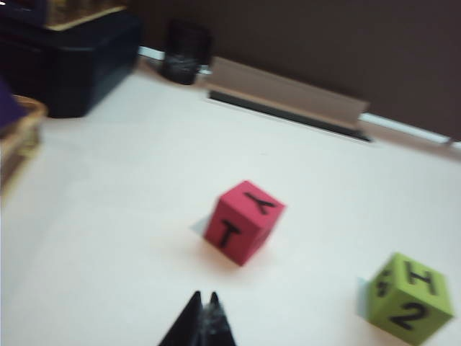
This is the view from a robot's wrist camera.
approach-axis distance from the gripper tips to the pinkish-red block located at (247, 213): 17cm.
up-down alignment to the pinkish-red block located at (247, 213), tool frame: Down: 9cm.
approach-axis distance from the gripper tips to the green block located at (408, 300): 13cm.
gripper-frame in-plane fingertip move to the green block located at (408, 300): Right: 15cm; down: 15cm.
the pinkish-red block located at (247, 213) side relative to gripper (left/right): Right.
